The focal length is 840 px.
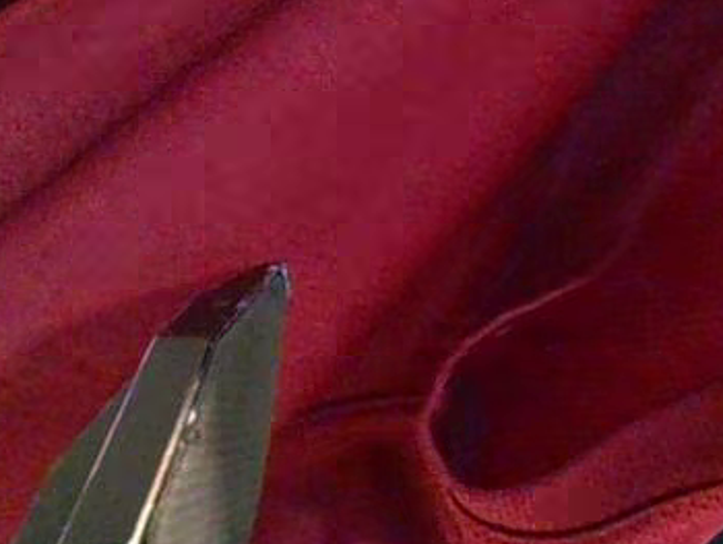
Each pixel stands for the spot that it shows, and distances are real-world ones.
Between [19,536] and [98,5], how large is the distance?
0.065 metres

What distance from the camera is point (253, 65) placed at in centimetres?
10.8

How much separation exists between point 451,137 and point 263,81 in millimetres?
27

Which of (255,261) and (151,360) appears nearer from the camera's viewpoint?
(151,360)

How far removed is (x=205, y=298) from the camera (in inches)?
3.86

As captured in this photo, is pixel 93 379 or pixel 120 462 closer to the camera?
pixel 120 462

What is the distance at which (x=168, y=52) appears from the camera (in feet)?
0.370

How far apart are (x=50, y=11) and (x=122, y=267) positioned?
0.035 metres

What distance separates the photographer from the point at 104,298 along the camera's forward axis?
0.355 ft

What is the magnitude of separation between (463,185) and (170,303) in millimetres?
43

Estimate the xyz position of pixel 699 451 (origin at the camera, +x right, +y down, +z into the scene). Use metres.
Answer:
(0.043, 0.023, 0.104)

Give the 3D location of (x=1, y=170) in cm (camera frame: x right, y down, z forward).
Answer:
(-4.6, -1.4, 11.4)

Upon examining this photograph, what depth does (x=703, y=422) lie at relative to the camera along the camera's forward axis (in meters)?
0.104

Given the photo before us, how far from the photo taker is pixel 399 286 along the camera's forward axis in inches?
4.81

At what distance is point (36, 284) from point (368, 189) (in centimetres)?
4.3

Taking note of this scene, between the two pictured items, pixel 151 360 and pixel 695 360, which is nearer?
pixel 151 360

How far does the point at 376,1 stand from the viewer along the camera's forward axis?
10.2 centimetres

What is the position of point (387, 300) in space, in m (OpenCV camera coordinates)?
(0.004, 0.004, 0.124)

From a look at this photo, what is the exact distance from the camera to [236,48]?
0.110 m

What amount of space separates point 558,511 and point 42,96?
8.6 cm

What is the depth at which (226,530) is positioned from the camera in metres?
0.087
